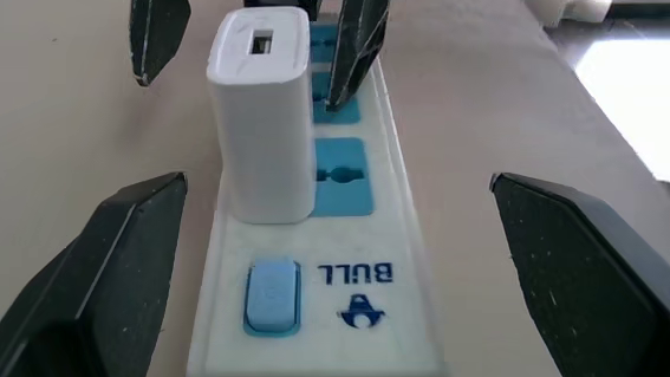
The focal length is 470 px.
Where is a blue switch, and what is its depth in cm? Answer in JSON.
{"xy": [273, 290], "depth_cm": 11.7}
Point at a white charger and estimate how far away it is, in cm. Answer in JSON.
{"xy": [260, 70], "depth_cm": 10.7}
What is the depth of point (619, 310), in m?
0.064
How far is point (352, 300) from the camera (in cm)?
11.7
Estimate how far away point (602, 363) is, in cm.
6.8
